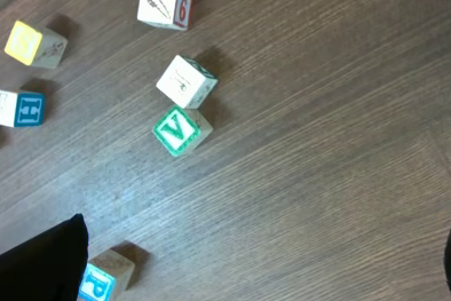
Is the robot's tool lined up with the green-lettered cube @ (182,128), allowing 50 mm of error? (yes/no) No.
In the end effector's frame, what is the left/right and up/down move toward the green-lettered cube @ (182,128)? Left: 64 mm; down: 62 mm.
